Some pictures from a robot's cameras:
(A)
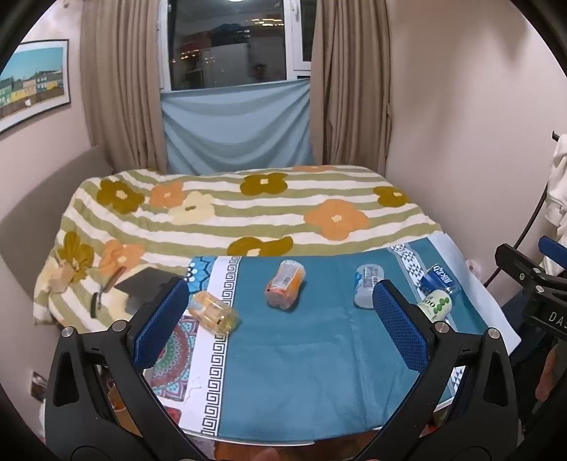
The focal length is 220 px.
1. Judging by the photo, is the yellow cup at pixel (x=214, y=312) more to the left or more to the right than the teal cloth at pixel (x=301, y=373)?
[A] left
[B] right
A
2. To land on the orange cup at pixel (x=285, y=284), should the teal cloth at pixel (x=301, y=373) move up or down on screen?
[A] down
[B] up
B
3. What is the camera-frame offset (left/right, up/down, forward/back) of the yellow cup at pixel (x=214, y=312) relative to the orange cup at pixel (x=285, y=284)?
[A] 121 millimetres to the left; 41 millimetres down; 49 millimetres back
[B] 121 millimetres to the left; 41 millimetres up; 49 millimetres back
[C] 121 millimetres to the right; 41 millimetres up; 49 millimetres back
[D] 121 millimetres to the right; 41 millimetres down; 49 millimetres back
A
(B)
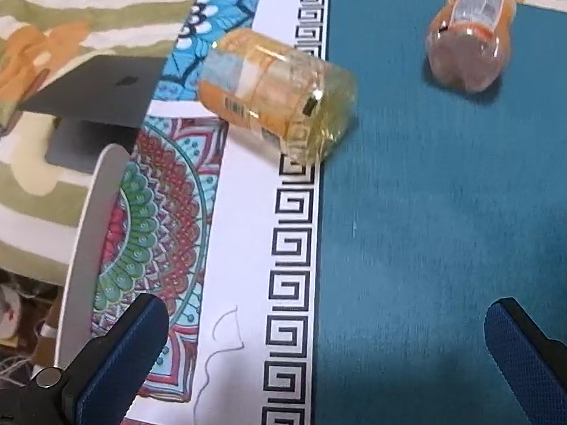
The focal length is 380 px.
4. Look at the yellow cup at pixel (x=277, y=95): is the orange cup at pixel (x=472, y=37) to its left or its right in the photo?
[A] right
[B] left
A
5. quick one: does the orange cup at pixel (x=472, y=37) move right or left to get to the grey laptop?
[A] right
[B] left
B
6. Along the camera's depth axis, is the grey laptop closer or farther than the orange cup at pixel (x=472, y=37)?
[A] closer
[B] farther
B
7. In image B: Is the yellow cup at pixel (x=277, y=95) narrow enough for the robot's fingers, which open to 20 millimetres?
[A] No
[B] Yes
A
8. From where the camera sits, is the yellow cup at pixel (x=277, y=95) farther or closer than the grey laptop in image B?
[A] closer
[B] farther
A
